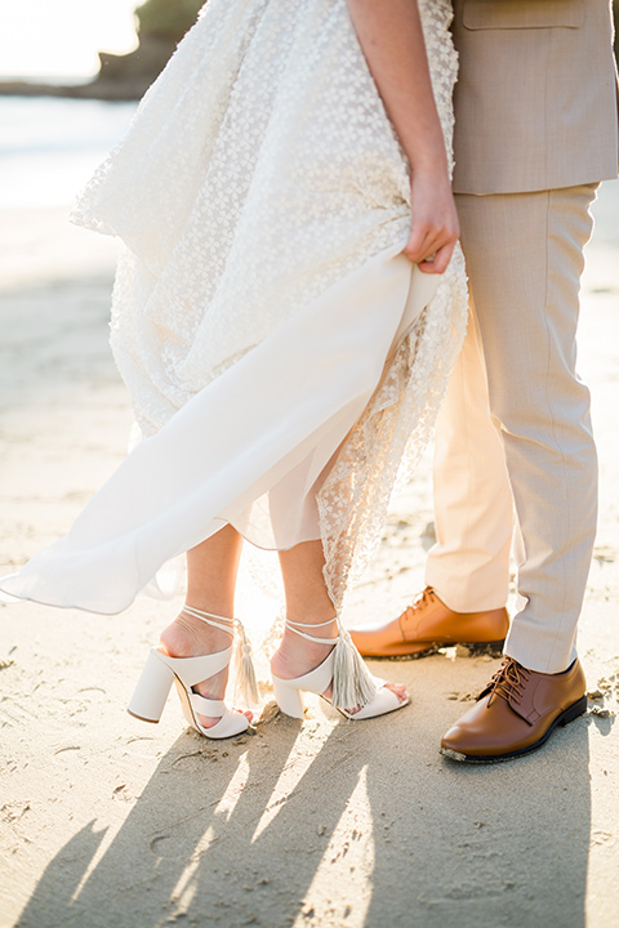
The longest measurement of the white strappy heel at (339, 678) is around 0.2m.
The distance between the lens and the brown leather oxford shoe at (430, 629) is 2.4m.
Edge to edge, the brown leather oxford shoe at (430, 629) spans 0.1m.
In this image, the depth of the white strappy heel at (339, 678) is roughly 2.2m.
The depth of the tassel on shoe at (350, 676) is 2.2m.
